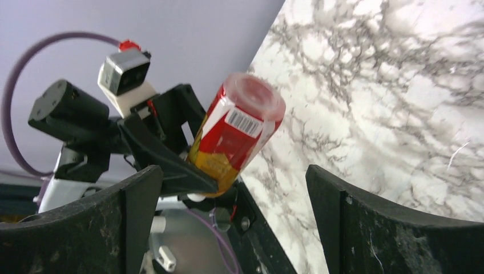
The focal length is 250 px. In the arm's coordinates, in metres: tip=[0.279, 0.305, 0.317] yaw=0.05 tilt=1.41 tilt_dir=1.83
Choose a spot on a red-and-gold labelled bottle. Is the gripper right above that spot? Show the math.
Red-and-gold labelled bottle: pixel (244, 117)
Where the gripper would land: (416, 211)
Offset right in the image ≈ -0.029 m
Offset up in the image ≈ 0.061 m
Image right, in the arm's axes = (cos(yaw), sin(yaw)) = (cos(0.05), sin(0.05)) = (0.999, 0.050)
Image up, in the arm's axes = (-sin(yaw), cos(yaw)) = (-0.050, 0.999)
Move = offset right × image right + offset up × image up = -0.029 × (0.999, 0.050) + 0.061 × (-0.050, 0.999) = (-0.032, 0.059) m
Target = tip + move = (0.279, 0.305) + (-0.032, 0.059) = (0.247, 0.364) m
Length of the move = √((-0.032)² + 0.059²) = 0.067 m
Lined up (within 0.02 m)? 0.067 ≥ 0.02, so no
